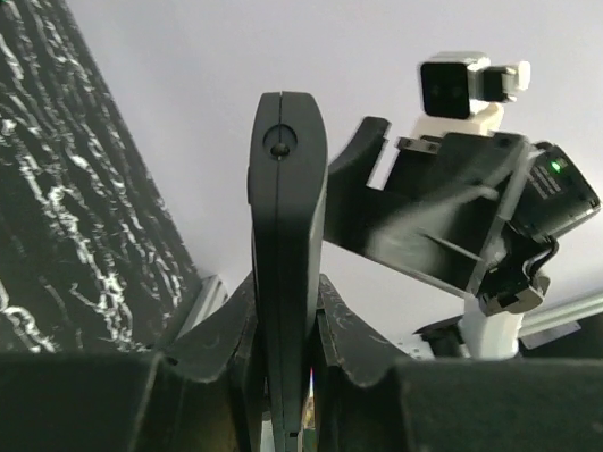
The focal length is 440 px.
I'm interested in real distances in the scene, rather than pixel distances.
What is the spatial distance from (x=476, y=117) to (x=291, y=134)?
27.1cm

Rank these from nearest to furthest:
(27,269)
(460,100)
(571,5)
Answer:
(460,100) → (27,269) → (571,5)

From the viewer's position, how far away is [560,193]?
0.31m

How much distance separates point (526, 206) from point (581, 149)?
0.55 m

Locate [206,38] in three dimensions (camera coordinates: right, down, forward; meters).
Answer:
(-0.154, -0.302, 0.704)

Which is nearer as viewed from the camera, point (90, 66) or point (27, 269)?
point (27, 269)

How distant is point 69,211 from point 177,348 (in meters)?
0.44

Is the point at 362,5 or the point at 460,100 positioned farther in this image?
the point at 362,5

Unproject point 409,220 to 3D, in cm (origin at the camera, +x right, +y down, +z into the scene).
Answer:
(5.7, -0.3, 23.4)

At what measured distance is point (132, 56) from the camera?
2.330 ft

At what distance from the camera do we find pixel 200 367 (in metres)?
0.07

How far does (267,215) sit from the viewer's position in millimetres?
73

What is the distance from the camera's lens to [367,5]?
0.69m

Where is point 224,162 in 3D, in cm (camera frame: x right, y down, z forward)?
(-13.5, -11.0, 77.1)

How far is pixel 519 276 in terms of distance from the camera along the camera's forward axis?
1.217 ft

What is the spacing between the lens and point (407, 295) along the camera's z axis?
859 millimetres

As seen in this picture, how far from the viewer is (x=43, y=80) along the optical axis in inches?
19.81

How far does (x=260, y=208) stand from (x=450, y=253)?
20.3 centimetres

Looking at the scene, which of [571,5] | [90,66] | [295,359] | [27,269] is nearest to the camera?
[295,359]

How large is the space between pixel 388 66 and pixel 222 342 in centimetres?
71.0

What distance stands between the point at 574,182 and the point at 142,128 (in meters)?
0.63

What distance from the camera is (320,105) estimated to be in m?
0.74

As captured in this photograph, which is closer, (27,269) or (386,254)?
(386,254)
